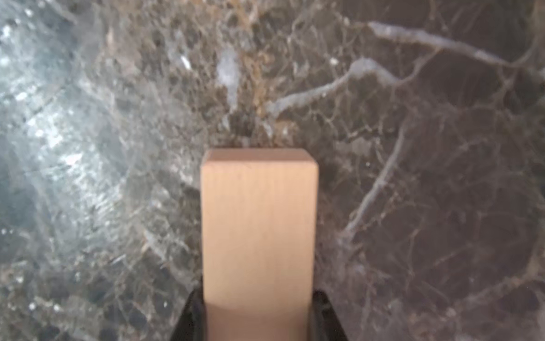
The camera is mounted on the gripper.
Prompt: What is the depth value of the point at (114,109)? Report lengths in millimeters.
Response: Approx. 81 mm.

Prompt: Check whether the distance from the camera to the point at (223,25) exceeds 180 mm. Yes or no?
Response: No.

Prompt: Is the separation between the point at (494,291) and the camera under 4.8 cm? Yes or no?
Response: No.

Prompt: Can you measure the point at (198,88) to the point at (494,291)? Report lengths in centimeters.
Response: Approx. 11.9 cm.

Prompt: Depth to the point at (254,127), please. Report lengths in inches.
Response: Approx. 3.4 in.

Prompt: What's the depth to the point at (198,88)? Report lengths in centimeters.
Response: Approx. 8.2 cm.

